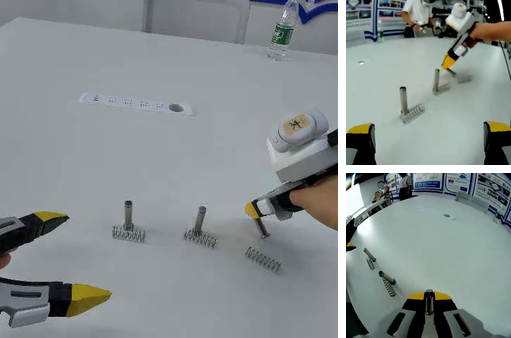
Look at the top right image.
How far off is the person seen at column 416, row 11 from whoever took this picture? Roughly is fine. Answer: 1333 mm
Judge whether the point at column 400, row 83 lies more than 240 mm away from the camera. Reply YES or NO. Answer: YES
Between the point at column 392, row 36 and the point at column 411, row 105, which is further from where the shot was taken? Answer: the point at column 392, row 36
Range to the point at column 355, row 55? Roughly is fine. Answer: 559 mm
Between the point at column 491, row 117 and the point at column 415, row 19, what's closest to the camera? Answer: the point at column 491, row 117
